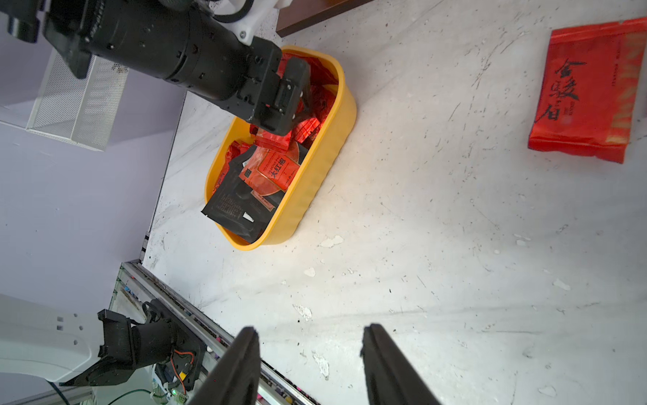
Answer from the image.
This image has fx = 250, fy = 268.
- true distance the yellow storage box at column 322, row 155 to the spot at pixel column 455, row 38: 7 in
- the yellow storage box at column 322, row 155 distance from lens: 11 in
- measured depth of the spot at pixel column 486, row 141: 10 in
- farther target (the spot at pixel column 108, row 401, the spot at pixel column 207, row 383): The spot at pixel column 108, row 401
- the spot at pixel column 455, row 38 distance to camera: 11 in
